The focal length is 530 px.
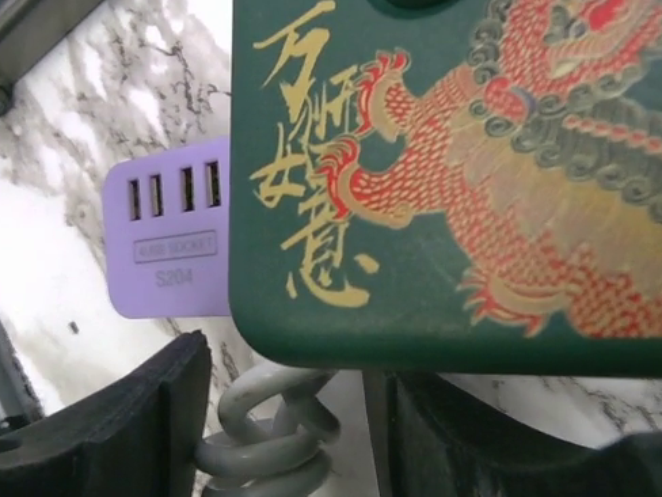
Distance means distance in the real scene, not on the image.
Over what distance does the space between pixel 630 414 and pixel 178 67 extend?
0.18 metres

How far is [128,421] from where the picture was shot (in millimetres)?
81

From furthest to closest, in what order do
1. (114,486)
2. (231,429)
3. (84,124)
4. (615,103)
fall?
(84,124), (231,429), (114,486), (615,103)

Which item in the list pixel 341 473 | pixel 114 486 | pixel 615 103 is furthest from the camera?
pixel 341 473

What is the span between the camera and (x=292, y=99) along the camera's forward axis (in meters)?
0.06

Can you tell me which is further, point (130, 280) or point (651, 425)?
point (130, 280)

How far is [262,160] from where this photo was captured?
63 millimetres

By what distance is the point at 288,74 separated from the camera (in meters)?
0.06

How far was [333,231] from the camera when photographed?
5.8cm

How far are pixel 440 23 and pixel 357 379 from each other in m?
0.12

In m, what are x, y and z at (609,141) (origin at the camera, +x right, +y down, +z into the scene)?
(0.023, -0.009, 0.045)

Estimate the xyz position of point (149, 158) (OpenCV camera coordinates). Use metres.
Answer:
(-0.054, -0.027, 0.159)

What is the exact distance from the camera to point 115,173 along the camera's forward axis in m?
0.17

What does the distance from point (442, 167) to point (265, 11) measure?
31 mm

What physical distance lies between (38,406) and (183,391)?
165mm

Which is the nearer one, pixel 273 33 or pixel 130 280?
pixel 273 33

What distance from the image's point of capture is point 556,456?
65mm

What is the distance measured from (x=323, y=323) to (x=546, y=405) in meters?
0.10

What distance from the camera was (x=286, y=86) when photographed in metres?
0.06

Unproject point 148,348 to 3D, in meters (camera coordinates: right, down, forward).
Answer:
(-0.070, 0.038, 0.200)

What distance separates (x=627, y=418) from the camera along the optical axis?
0.12 metres

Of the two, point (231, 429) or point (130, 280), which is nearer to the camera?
point (231, 429)

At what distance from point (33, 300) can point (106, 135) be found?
3.37 inches
